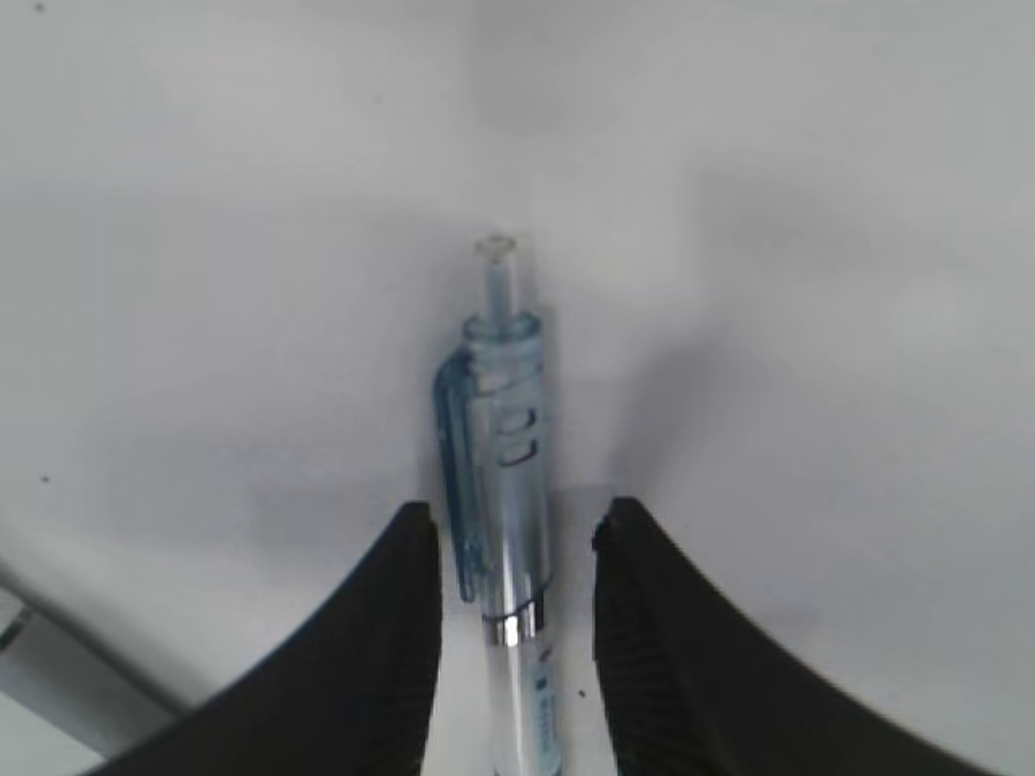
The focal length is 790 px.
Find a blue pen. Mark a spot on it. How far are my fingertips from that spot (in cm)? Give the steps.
Where the fingertips would meet: pixel (513, 523), depth ≈ 12.1 cm
Blue pen: pixel (490, 411), depth ≈ 10.8 cm
Ahead = object depth − fingertip depth = 10.8 − 12.1 = -1.3 cm
Right of the fingertips ≈ -0.3 cm
Down from the fingertips ≈ -1.8 cm
Straight-line distance = √(ahead² + right² + down²) = √((-1.3)² + (-0.3)² + (-1.8)²) = 2.2 cm
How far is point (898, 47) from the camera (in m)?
0.097
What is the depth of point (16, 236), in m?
0.108
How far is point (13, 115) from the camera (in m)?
0.101
